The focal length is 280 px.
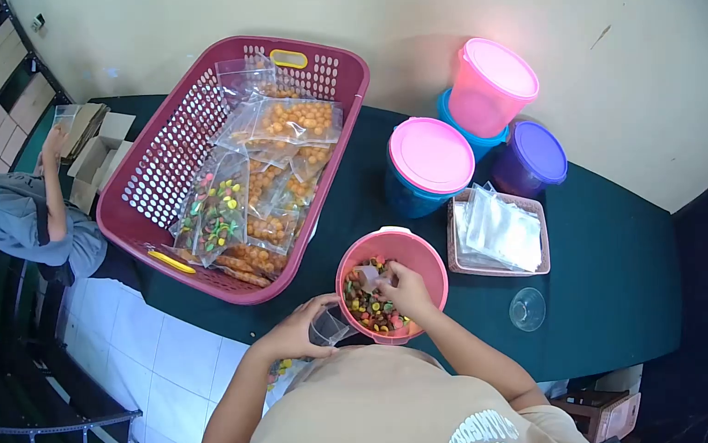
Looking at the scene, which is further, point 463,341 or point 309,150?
point 309,150

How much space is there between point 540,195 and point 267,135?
0.850 meters

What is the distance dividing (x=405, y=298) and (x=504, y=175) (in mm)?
606

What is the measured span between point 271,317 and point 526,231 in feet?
2.408

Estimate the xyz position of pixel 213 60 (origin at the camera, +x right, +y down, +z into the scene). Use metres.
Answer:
(-0.353, -0.404, 0.564)

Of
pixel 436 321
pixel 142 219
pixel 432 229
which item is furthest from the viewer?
pixel 432 229

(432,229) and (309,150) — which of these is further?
(432,229)

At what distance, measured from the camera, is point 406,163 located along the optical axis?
61.0cm

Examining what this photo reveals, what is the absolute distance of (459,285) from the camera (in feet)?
2.407

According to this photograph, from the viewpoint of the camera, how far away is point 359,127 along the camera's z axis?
826 mm

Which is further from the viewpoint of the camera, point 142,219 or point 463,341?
point 142,219

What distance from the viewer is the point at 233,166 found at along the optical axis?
65.3 cm

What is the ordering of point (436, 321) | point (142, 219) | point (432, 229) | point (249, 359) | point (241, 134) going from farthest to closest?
point (432, 229)
point (241, 134)
point (142, 219)
point (436, 321)
point (249, 359)

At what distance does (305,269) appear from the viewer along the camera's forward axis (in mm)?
707

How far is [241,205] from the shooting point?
1.867ft

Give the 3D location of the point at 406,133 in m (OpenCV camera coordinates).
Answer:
(0.122, -0.203, 0.624)

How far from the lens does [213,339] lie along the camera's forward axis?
1.290 meters

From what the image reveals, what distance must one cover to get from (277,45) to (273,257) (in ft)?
1.661

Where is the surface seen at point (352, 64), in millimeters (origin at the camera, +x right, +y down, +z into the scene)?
(-2, -346, 556)

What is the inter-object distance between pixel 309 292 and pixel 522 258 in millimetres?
578

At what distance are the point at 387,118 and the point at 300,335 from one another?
2.156 ft

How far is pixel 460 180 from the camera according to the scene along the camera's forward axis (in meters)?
0.617

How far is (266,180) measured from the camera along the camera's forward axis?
0.652 metres
